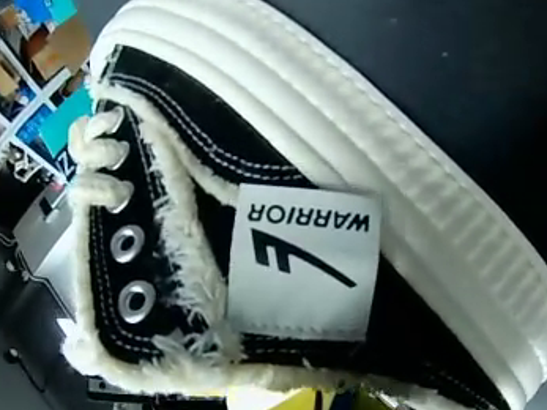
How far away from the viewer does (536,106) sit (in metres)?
0.049

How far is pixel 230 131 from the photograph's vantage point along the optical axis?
0.307ft

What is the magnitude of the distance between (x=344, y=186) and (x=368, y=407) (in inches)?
2.45

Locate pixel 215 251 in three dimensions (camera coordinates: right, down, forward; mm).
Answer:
(-16, 12, 87)

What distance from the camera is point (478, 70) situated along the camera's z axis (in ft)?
0.183

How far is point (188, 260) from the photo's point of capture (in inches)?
3.38

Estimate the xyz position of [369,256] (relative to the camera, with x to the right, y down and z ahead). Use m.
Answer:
(0.023, 0.012, 0.076)

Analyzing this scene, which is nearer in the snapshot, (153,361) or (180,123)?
(153,361)

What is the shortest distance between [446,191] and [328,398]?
0.224 ft

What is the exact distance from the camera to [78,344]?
2.94 inches

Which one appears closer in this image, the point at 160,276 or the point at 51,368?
the point at 160,276

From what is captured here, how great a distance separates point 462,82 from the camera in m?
0.062

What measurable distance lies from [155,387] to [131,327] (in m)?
0.017

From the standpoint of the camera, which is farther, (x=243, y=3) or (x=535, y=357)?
(x=243, y=3)

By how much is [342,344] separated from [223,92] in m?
0.077

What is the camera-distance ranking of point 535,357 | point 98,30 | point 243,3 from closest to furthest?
point 535,357, point 243,3, point 98,30

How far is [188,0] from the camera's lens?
10.4 centimetres

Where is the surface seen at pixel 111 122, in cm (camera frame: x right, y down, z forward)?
(-6.3, -3.3, 11.4)

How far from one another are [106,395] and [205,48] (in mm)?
174

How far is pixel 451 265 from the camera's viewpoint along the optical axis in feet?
0.243

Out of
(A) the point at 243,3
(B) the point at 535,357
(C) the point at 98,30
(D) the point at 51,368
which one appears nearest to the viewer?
(B) the point at 535,357

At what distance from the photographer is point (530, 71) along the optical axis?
4.5 cm

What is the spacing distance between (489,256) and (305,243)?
0.049 metres
